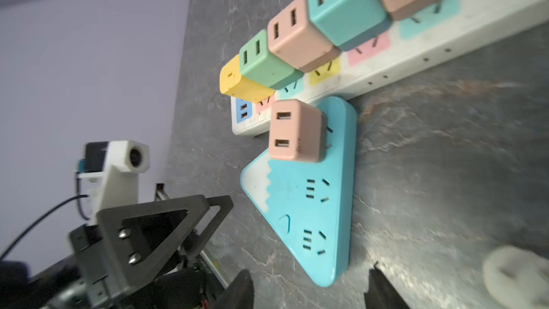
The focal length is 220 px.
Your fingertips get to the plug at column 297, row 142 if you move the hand 0.8 cm left, 3.2 cm up and 7.8 cm forward.
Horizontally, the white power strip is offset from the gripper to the right.
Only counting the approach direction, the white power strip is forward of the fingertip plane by 7.6 cm.
